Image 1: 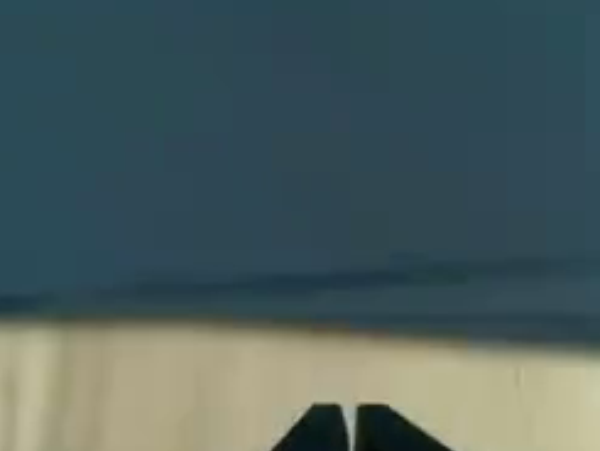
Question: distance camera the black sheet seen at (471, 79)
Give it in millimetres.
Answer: ~189 mm

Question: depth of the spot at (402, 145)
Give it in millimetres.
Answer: ~179 mm

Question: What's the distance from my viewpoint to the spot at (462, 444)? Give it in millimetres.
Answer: ~157 mm

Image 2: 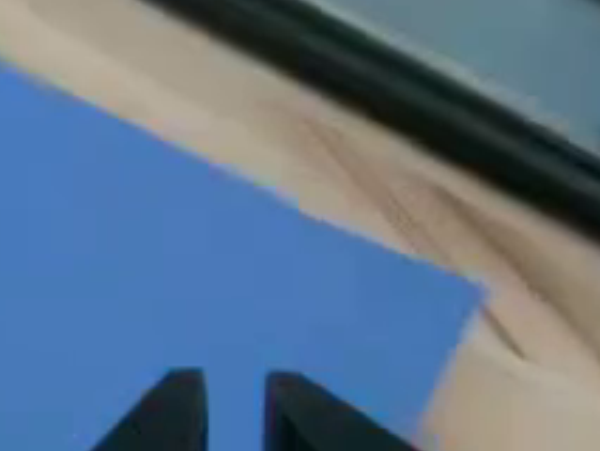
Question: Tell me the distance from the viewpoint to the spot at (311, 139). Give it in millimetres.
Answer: ~327 mm

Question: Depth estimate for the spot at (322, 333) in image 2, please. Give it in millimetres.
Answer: ~285 mm

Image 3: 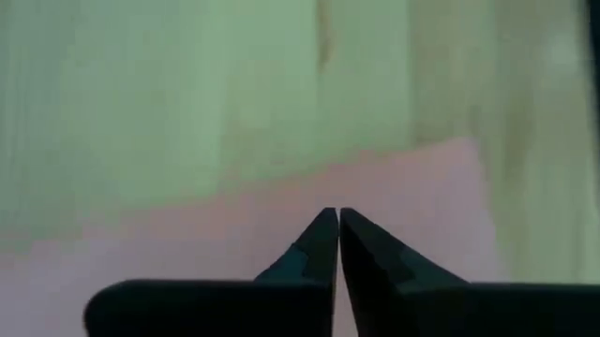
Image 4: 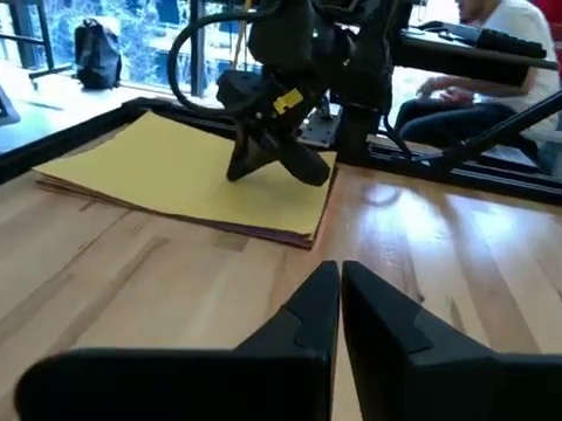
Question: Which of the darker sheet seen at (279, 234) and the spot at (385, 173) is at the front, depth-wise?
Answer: the darker sheet seen at (279, 234)

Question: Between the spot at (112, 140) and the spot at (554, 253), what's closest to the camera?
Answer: the spot at (554, 253)

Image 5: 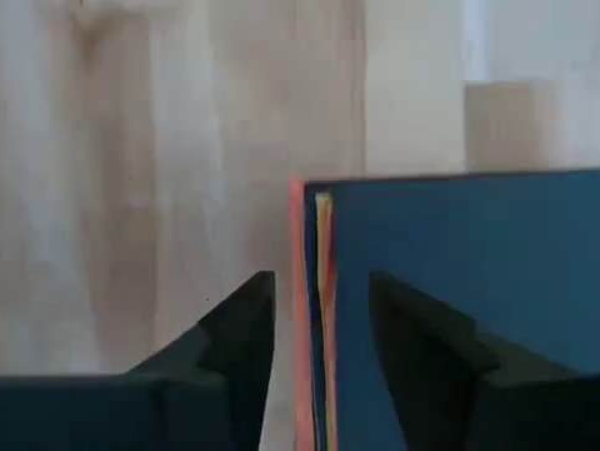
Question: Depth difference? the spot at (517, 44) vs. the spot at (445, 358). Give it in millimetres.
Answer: ~83 mm

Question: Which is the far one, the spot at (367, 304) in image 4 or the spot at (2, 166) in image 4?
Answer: the spot at (2, 166) in image 4

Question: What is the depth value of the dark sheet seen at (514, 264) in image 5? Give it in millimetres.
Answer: ~153 mm

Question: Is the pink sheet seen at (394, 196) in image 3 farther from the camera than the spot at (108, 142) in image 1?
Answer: no

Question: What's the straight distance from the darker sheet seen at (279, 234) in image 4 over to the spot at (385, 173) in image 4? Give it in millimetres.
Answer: ~265 mm

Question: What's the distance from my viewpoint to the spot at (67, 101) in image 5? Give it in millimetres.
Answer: ~114 mm

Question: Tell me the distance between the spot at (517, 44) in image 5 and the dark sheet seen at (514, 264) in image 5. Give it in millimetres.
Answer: ~81 mm

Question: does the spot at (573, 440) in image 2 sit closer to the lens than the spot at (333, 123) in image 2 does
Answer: yes

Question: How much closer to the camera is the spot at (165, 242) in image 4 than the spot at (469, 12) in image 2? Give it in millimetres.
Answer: 1052 mm

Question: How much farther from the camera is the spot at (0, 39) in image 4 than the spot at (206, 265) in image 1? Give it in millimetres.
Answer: 3191 mm

